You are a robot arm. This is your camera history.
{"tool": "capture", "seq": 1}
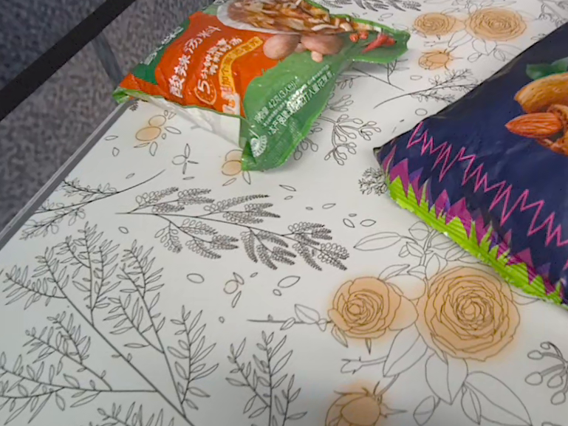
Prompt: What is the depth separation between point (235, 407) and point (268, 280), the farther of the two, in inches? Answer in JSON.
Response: {"value_in": 1.2}

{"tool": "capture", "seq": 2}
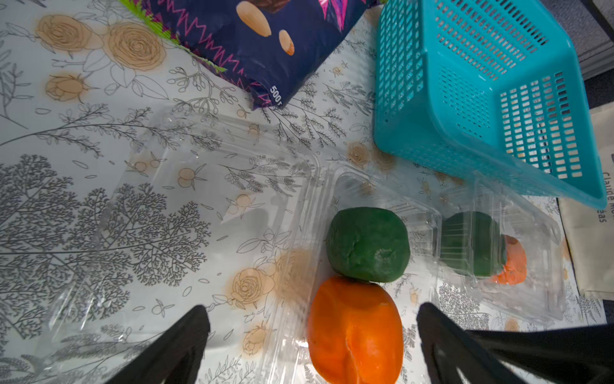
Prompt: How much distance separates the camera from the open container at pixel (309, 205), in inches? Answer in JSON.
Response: {"value_in": 8.5}

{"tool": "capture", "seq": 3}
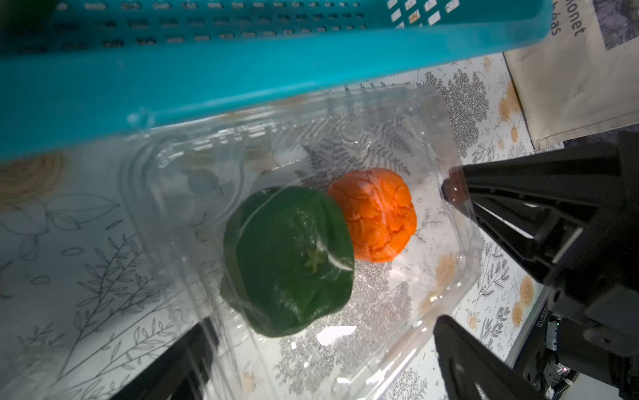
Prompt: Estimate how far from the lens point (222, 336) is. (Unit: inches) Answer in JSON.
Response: {"value_in": 5.4}

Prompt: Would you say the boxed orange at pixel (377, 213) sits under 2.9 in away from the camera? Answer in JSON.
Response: {"value": false}

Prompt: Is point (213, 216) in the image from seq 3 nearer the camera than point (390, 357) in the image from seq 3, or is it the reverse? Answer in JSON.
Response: {"value": "point (213, 216) in the image from seq 3"}

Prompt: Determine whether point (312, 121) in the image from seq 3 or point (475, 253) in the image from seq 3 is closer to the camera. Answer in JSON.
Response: {"value": "point (312, 121) in the image from seq 3"}

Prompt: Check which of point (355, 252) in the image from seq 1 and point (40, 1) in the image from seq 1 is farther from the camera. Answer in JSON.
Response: {"value": "point (40, 1) in the image from seq 1"}

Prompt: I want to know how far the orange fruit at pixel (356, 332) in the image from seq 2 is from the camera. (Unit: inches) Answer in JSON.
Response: {"value_in": 5.6}

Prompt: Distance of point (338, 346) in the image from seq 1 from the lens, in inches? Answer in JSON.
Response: {"value_in": 7.5}

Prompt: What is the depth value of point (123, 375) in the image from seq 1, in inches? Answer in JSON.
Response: {"value_in": 8.1}

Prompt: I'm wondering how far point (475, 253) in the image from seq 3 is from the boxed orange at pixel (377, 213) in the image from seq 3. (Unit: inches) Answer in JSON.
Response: {"value_in": 7.9}

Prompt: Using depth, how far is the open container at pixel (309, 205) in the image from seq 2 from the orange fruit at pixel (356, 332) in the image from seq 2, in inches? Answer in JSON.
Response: {"value_in": 4.2}

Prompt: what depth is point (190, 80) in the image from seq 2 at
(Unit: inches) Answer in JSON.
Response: {"value_in": 7.3}

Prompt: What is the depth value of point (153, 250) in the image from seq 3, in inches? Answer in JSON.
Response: {"value_in": 4.9}

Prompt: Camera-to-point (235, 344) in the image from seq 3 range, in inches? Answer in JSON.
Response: {"value_in": 5.5}

